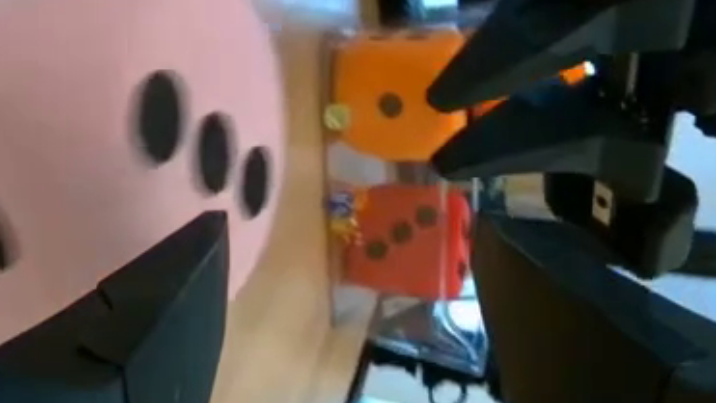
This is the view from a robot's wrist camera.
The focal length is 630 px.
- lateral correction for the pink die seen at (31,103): left
